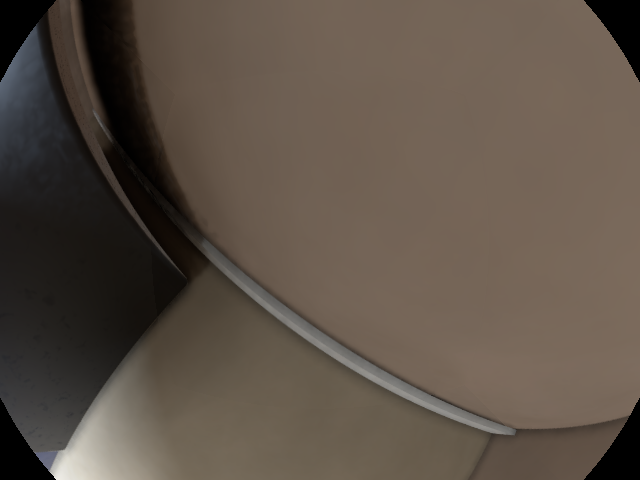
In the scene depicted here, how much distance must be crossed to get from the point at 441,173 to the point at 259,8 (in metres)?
0.148

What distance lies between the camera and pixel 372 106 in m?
0.094

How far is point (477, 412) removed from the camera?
1.149 ft

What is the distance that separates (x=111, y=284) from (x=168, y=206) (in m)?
0.381

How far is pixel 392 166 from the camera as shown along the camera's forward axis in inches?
4.45

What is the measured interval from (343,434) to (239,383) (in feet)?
1.085

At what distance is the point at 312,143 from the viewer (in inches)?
5.30

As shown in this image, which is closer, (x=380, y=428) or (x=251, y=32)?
(x=251, y=32)

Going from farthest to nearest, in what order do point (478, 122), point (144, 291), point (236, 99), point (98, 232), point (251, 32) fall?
point (144, 291) > point (98, 232) > point (236, 99) > point (251, 32) > point (478, 122)

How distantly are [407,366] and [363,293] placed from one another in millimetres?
242

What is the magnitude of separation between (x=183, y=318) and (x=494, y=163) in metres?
0.752

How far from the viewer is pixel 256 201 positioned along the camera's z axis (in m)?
0.237

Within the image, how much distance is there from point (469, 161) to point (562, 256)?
8.6 cm

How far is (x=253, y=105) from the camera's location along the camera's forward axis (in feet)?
0.448

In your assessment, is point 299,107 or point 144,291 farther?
point 144,291

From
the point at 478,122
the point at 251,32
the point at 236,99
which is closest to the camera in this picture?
the point at 478,122

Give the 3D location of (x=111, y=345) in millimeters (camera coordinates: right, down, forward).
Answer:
(-598, 302, 351)

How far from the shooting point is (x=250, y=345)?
1.790 feet

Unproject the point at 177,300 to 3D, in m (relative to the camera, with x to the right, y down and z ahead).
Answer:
(-0.464, 0.197, 0.574)

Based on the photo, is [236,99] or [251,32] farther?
[236,99]

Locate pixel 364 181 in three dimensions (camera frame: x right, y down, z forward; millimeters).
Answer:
(29, -38, 133)

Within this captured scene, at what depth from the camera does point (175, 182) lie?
418mm

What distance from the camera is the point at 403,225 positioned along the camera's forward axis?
0.138 metres
